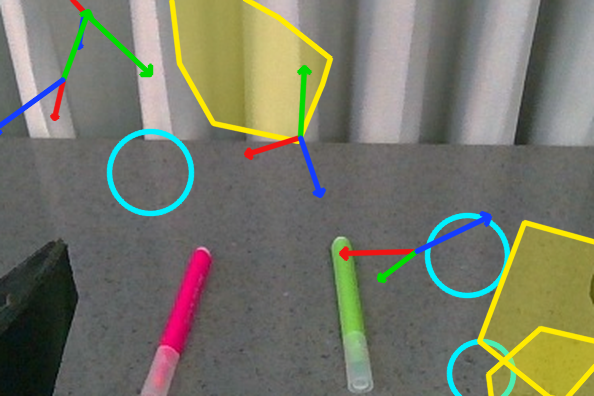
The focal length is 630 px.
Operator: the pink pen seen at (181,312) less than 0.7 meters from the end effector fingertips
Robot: Yep
